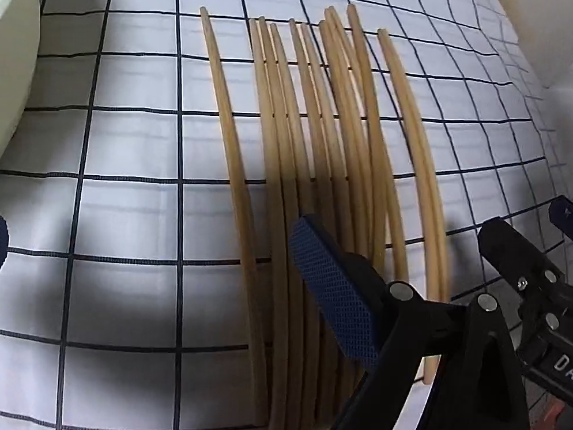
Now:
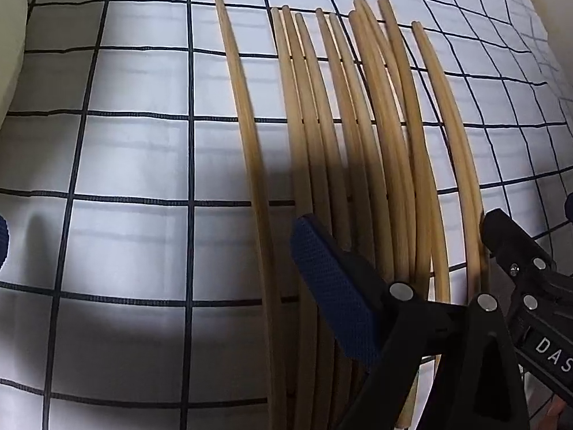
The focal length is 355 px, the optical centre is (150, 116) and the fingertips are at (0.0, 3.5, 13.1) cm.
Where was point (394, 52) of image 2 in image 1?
[358, 56]
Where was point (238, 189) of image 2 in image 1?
[219, 170]
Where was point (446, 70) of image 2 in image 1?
[408, 72]
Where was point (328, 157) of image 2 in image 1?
[295, 145]
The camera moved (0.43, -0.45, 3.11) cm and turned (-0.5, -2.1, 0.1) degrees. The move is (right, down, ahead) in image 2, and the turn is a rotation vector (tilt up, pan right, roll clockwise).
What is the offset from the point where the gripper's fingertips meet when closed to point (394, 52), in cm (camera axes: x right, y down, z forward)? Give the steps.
In image 1: (358, 56)
Lens distortion: too large to triangulate
Depth ~ 17.3 cm
Right of the camera ~ 14.6 cm
Down from the camera ~ -3.8 cm
Offset = (right, down, depth) - fingertips = (14.6, -3.8, 17.3) - (0.0, 3.5, 13.1) = (14.6, -7.3, 4.2) cm
Between the fingers? no
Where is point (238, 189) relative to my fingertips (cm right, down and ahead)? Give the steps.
In image 1: (219, 170)
Lens distortion: small
With the camera's turn undone = (219, 170) rotated by (0.5, 2.1, -0.1) degrees = (233, 167)
Shift in y = 167 - 189 = -22 px
Pixels from centre = 167 - 116 = 51 px
Depth = (focal length * move down - pixels from centre * move ahead) / shift = (355 * (-0.45) - 51 * 3.11) / (-22) = (-159.75 - 158.61) / (-22) = -318.36 / (-22) = 14.5 cm
Right of the camera ~ 3.8 cm
Down from the camera ~ 3.1 cm
Offset = (right, down, depth) - fingertips = (3.8, 3.1, 14.5) - (0.0, 3.5, 13.1) = (3.8, -0.4, 1.4) cm
Between the fingers? maybe
